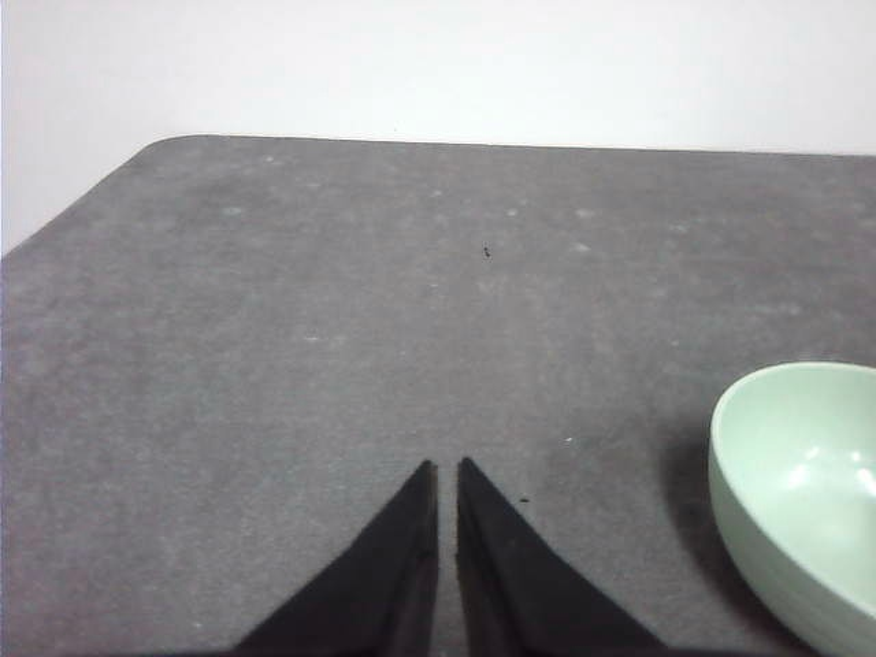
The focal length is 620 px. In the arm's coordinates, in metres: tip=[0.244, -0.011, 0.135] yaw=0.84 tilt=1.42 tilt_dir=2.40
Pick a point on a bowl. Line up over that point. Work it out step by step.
Bowl: pixel (791, 452)
Where the gripper would land: below the picture
Error right in the picture ≈ 0.153 m
Error up in the picture ≈ 0.120 m
Picture right, in the arm's axes = (cos(yaw), sin(yaw)) = (cos(0.84), sin(0.84)) = (0.667, 0.745)
Picture up, in the arm's axes = (-sin(yaw), cos(yaw)) = (-0.745, 0.667)
Move = error right · picture right + error up · picture up = 0.153 · (0.667, 0.745) + 0.120 · (-0.745, 0.667) = (0.013, 0.194) m
Goal = tip + move = (0.244, -0.011) + (0.013, 0.194) = (0.257, 0.183) m
Length of the move = √(0.013² + 0.194²) = 0.194 m
Lined up to begin with (within 0.02 m)? 0.194 ≥ 0.02, so no
